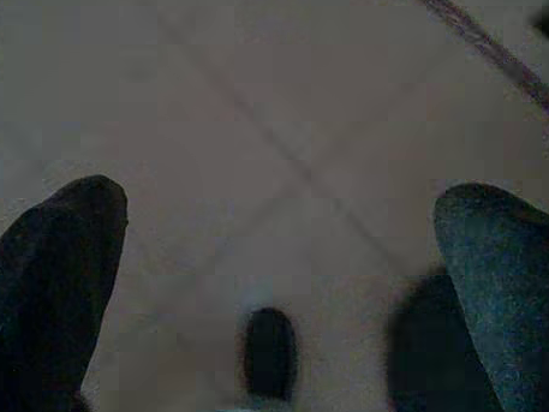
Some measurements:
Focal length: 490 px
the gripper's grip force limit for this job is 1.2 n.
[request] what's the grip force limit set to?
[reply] the grip force limit is 1.2 n.
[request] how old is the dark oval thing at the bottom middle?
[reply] can't tell its age from a photo.
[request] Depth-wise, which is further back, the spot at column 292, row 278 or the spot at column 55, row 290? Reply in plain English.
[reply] the spot at column 292, row 278
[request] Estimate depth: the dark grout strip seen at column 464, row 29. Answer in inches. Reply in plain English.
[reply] Close to 27.3 inches.
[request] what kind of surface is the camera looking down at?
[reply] it looks like a pale tiled floor.
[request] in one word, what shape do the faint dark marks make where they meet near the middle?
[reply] cross
